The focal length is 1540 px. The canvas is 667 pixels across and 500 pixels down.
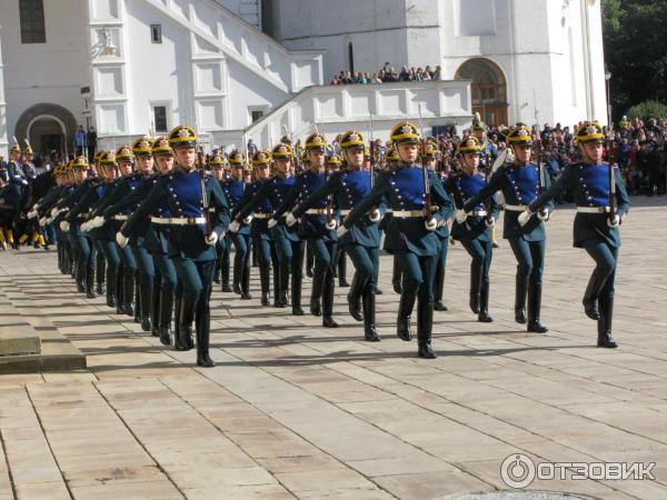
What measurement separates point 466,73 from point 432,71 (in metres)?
4.00

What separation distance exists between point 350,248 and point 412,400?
198 inches

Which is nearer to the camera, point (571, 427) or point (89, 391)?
point (571, 427)

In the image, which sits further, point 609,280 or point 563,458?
point 609,280

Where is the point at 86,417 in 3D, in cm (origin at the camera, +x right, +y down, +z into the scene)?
(-186, 126, 1154)

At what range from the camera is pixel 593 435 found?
33.2 feet

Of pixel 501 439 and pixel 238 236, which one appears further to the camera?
pixel 238 236

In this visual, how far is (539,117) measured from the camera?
58156 millimetres

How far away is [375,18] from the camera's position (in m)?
57.8

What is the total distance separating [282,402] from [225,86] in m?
43.4

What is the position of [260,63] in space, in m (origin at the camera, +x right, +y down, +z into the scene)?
(-2.61, -6.67, 55.03)

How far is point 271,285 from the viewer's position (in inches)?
949

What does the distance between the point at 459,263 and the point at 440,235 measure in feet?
32.2

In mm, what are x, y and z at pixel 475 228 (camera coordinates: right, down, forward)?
(1647, -252, 17844)

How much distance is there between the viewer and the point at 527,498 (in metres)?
8.12

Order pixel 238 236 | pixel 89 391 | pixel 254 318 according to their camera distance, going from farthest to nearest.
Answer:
pixel 238 236, pixel 254 318, pixel 89 391

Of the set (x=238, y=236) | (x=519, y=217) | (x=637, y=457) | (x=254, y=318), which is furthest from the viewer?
(x=238, y=236)

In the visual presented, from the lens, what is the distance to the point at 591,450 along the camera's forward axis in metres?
9.65

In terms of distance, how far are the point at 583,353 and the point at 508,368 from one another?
1046mm

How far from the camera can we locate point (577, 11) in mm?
62375

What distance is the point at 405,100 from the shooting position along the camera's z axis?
5316cm

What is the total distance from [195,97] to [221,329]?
37562mm

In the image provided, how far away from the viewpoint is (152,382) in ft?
43.5
